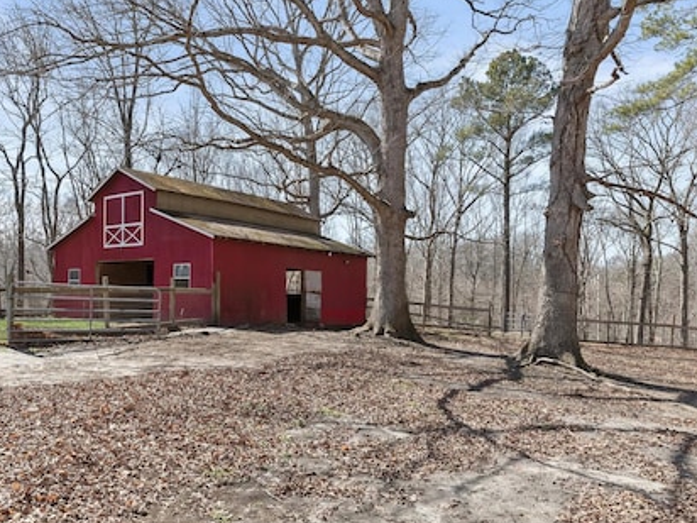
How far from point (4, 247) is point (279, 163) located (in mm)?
32543

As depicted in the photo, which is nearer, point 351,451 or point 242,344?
point 351,451

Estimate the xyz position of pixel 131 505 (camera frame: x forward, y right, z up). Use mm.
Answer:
(3461, -1525, -1710)

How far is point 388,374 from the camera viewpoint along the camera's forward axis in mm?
8652

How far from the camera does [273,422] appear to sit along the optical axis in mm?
5682

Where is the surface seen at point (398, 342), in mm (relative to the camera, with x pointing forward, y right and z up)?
(12468, 1118, -1910)

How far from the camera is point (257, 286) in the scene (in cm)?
1735

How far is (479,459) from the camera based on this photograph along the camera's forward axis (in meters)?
4.91

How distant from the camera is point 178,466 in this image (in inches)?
167

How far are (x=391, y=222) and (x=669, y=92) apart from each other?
1079 cm

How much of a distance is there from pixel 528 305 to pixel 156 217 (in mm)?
43707

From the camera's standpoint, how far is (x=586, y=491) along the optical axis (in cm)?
421

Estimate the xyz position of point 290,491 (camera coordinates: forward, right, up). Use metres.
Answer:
(3.93, -0.45, -1.77)

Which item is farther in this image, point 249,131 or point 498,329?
point 498,329

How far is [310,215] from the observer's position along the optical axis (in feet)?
77.5

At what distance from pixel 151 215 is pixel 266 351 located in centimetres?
918

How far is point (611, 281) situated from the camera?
181 feet

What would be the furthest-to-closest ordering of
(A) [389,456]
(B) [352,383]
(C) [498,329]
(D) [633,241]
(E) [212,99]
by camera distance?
(D) [633,241], (C) [498,329], (E) [212,99], (B) [352,383], (A) [389,456]

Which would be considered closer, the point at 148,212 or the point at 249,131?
the point at 249,131

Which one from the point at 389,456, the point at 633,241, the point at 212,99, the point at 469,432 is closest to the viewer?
the point at 389,456

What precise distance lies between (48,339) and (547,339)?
10476mm

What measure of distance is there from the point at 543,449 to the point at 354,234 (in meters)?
40.2

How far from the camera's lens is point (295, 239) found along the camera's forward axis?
19.9 metres
